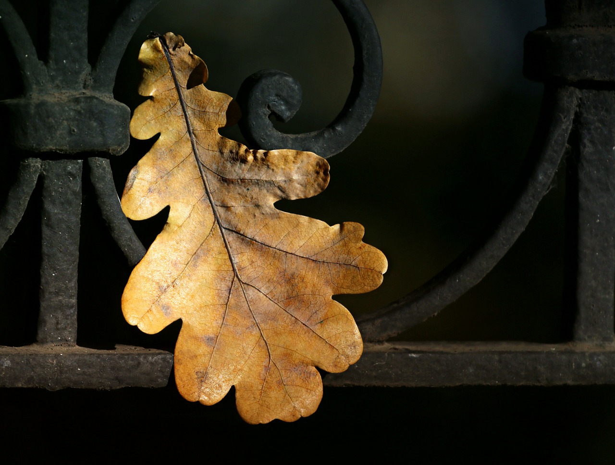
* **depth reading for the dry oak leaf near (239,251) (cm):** 26
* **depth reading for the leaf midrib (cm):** 26
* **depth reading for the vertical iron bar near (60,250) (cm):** 26
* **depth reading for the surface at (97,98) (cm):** 25
